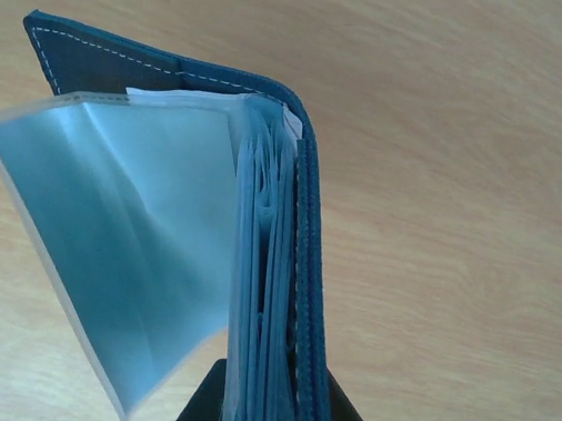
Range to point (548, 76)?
37.7 centimetres
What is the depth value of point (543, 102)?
37.6 centimetres
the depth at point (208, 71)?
9.6 centimetres
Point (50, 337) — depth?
26.5 centimetres
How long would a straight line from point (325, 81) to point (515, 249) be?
21.2 centimetres
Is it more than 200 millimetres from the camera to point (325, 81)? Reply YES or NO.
YES
